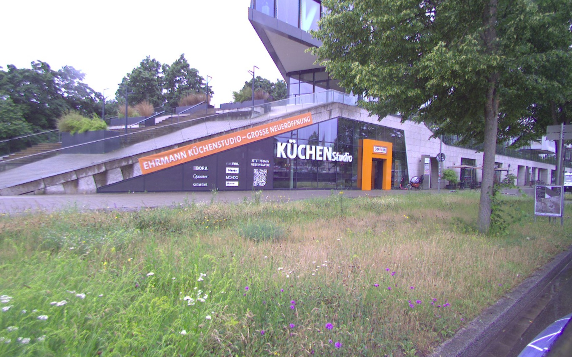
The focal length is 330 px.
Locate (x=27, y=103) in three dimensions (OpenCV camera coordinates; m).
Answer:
(-27.87, -7.82, 34.71)

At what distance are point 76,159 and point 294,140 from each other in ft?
41.1

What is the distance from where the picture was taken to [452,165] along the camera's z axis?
127 feet

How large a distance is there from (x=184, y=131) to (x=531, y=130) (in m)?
19.1

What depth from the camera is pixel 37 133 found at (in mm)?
34274

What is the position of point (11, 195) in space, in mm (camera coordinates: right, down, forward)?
(-10839, 665, 12616)

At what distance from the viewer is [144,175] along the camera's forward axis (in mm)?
15954

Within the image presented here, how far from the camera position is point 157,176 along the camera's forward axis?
1643 cm

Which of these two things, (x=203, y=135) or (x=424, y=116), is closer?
(x=424, y=116)

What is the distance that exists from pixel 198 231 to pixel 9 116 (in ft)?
119

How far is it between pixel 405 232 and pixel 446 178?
35841mm

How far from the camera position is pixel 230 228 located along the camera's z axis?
256 inches

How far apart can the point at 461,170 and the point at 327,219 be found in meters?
39.2

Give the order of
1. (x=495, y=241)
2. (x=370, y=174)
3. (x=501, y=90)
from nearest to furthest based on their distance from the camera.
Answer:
(x=495, y=241) < (x=501, y=90) < (x=370, y=174)

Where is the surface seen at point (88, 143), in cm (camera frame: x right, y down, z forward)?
(-908, -154, 1482)

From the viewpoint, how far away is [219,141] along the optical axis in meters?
18.6

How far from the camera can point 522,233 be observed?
24.7 feet

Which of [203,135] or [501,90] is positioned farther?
[203,135]

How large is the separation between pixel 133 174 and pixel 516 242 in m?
14.9

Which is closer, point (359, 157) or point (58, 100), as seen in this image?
point (359, 157)

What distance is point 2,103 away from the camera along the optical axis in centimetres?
3146

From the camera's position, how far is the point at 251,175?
20034 millimetres

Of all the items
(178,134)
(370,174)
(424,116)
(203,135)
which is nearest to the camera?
(424,116)
